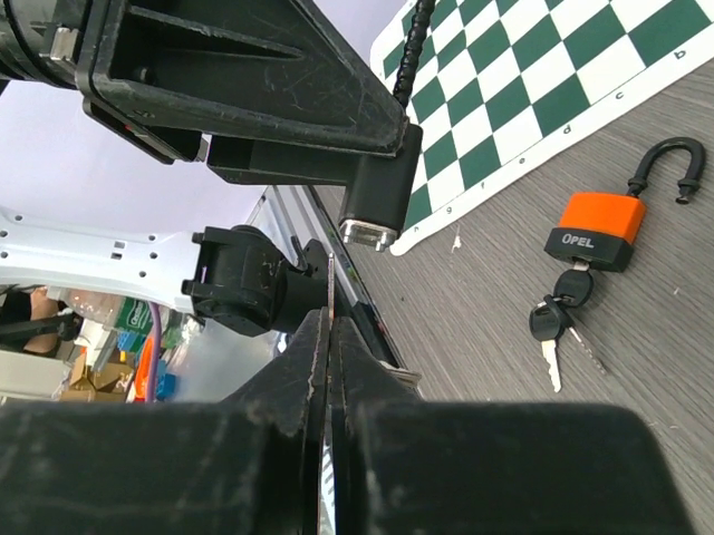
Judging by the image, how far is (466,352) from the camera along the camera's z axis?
1.167ft

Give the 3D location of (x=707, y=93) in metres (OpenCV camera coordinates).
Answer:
(0.199, -0.099, 0.280)

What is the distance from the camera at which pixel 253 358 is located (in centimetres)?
61.5

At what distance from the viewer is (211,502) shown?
0.099 ft

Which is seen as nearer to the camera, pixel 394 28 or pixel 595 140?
pixel 595 140

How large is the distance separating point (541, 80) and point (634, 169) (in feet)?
0.392

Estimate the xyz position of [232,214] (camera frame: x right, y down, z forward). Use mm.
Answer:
(-200, -85, 767)

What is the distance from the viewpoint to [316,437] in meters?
0.067

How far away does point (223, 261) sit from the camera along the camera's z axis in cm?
41.8

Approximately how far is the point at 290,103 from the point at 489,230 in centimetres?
27.2

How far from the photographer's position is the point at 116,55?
124 millimetres

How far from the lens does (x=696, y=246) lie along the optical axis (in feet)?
0.852

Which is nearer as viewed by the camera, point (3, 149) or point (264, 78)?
point (264, 78)

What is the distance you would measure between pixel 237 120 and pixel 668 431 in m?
0.251

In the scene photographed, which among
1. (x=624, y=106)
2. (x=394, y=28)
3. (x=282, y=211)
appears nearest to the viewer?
(x=624, y=106)

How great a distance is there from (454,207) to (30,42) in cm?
31.8

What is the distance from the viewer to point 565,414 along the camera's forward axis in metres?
0.034
